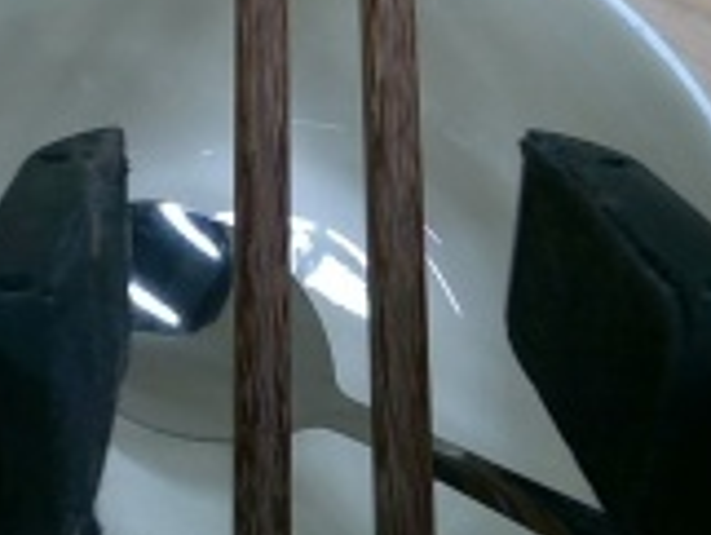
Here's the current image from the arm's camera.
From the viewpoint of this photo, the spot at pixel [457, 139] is 16.1 cm away.
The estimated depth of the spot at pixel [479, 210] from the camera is 17.0 cm.
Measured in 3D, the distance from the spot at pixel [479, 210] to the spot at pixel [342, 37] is 3.9 cm.
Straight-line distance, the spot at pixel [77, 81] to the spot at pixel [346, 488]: 8.3 cm.
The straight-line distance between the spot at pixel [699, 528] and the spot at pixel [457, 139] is 8.7 cm.
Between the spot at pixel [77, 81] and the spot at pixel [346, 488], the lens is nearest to the spot at pixel [77, 81].
